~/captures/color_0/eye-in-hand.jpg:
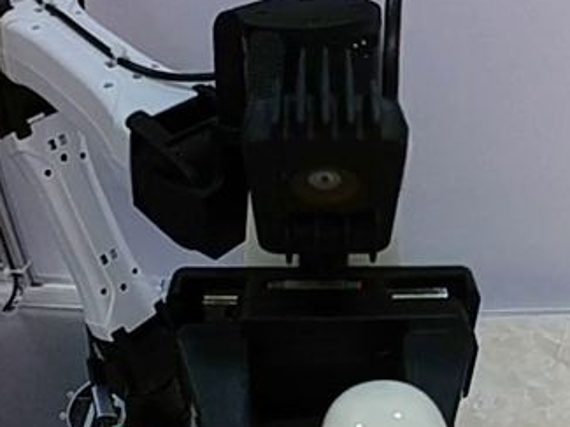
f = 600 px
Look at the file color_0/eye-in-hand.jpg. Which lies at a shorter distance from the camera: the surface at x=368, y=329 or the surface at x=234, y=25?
surface at x=368, y=329

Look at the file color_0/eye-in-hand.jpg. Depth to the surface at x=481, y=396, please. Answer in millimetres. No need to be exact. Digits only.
607

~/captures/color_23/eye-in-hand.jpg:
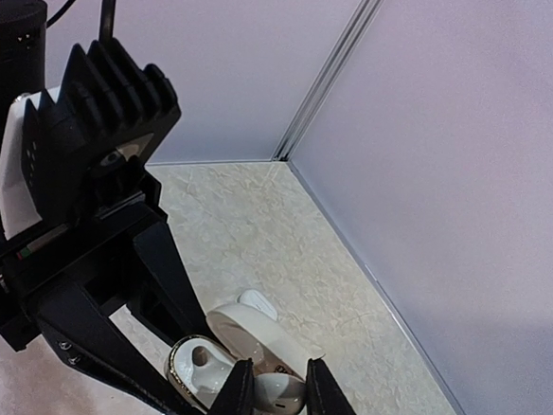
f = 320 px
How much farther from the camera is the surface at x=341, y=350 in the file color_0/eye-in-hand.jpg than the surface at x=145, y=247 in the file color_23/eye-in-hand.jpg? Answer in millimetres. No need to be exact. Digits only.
57

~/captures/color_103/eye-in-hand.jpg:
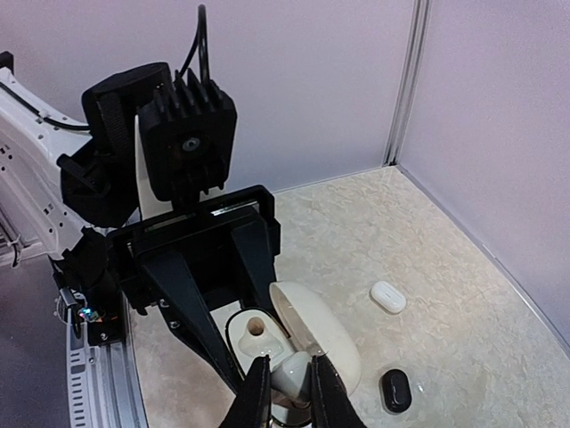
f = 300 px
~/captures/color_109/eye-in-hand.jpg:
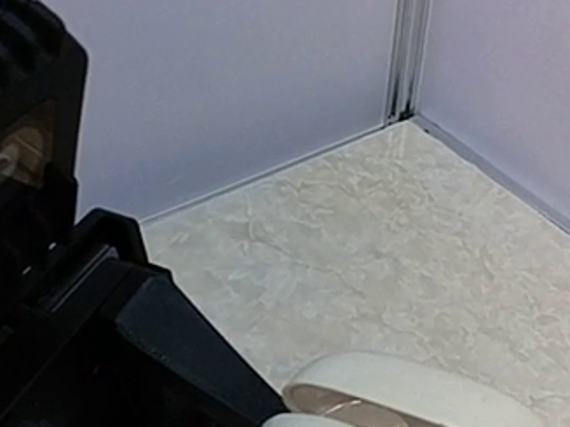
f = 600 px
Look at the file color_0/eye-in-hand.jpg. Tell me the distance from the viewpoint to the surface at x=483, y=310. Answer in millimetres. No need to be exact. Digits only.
774

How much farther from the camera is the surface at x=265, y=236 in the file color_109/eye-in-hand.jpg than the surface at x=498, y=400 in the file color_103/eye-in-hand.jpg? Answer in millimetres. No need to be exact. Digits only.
284

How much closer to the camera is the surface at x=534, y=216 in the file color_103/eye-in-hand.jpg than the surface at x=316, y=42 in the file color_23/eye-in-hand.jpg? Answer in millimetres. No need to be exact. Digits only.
176

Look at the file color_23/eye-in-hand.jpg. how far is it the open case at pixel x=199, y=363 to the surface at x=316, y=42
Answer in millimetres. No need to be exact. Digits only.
685

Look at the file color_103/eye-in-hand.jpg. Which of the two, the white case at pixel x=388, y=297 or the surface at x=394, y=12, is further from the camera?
surface at x=394, y=12

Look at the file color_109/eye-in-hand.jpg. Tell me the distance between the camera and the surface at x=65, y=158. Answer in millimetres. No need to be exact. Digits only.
95

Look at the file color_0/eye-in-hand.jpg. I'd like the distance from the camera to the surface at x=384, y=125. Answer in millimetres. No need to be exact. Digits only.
119

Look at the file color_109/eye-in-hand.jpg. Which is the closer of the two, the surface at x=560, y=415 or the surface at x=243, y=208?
surface at x=560, y=415

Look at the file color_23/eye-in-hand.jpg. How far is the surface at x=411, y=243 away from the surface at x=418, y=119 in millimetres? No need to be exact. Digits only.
246

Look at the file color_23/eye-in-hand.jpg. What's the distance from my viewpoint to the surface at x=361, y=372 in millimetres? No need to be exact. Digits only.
482

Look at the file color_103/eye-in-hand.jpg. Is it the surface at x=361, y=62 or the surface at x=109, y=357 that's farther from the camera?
surface at x=361, y=62

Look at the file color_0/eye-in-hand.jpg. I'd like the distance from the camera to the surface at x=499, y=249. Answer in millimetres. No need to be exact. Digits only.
719

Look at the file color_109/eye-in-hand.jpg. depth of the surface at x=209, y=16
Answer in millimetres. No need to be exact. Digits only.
584

